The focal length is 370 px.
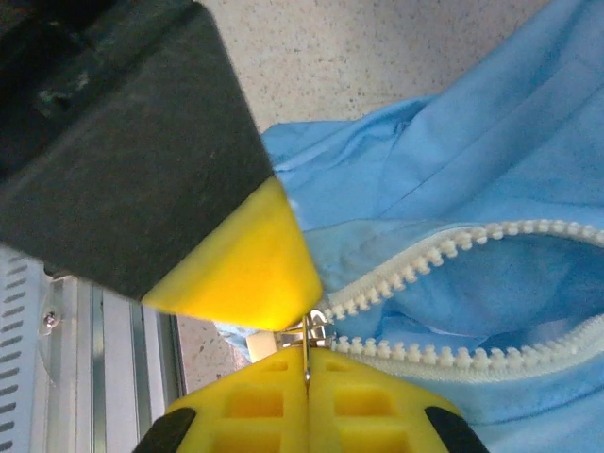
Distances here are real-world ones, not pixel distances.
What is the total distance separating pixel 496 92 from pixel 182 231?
0.234 meters

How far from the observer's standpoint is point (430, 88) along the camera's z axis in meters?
0.266

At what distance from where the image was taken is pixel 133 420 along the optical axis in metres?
0.216

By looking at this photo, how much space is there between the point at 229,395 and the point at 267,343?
0.098 ft

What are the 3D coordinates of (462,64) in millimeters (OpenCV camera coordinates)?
(117, -122, 269)

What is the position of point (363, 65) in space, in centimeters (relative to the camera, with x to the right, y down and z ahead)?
(4.7, -12.9, 28.9)

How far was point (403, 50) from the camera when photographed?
0.286m

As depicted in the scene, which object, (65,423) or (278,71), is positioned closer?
(65,423)

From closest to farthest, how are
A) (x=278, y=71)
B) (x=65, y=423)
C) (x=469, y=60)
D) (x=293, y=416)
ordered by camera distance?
(x=293, y=416) → (x=65, y=423) → (x=469, y=60) → (x=278, y=71)

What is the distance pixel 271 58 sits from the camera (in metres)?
0.314

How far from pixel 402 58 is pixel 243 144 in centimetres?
26.5

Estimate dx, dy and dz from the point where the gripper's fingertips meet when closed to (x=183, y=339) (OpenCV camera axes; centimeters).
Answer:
(-7.6, 3.4, 13.8)

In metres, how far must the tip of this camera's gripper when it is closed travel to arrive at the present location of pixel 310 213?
0.153

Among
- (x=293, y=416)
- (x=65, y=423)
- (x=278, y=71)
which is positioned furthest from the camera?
(x=278, y=71)

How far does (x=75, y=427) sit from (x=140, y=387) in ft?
0.147

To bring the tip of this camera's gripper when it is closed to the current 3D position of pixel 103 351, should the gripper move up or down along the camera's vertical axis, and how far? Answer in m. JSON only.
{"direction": "down", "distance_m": 0.044}

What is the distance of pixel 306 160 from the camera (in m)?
0.249

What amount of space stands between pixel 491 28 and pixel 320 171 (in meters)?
0.175

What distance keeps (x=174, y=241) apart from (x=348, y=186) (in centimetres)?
18.8

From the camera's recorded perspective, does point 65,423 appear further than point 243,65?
No

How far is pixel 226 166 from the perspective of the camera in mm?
62

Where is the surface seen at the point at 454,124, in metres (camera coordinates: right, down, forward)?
(0.095, -0.067, 0.231)

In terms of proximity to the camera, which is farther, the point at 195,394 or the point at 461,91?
the point at 461,91

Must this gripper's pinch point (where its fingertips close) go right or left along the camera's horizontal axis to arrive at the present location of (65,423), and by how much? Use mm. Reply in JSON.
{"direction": "left", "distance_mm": 147}

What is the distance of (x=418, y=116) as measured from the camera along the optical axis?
23.8 centimetres

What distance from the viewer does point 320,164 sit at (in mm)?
249

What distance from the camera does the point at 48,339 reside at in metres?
0.250
